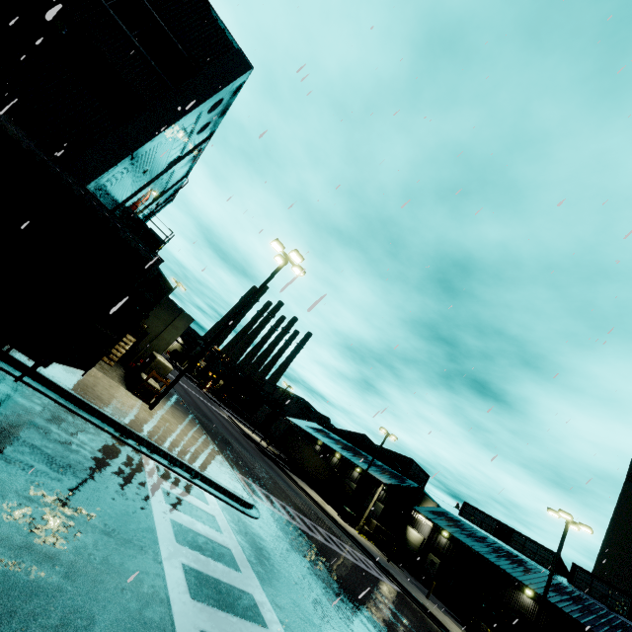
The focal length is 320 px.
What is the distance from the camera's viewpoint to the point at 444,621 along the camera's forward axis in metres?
19.7

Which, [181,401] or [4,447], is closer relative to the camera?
[4,447]

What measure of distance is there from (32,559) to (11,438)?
2.70m

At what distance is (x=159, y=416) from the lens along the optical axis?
13891 mm

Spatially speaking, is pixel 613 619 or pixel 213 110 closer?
pixel 213 110

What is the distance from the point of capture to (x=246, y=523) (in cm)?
1027

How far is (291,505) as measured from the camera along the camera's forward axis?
19.7m

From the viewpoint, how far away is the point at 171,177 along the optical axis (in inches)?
981

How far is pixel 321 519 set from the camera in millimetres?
23141

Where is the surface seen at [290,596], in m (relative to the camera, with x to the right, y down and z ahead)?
(-0.62, 6.89, 7.75)

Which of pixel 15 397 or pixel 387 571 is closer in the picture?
pixel 15 397

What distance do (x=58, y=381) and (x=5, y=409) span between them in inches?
105

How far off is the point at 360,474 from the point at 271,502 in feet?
108

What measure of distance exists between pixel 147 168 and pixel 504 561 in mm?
43890

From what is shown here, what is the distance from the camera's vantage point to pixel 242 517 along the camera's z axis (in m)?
10.5

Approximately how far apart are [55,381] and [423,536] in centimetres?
4469

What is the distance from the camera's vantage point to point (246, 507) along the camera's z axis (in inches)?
452

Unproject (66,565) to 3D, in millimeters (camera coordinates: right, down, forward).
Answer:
(-3108, 3108, 3939)

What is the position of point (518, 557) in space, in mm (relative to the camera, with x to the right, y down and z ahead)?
(21012, 24999, 32719)

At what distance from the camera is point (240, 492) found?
477 inches

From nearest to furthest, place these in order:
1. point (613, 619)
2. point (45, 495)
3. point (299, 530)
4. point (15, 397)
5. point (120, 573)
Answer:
point (120, 573), point (45, 495), point (15, 397), point (299, 530), point (613, 619)

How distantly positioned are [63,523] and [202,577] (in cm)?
272

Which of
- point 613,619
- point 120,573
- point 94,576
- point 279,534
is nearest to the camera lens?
point 94,576
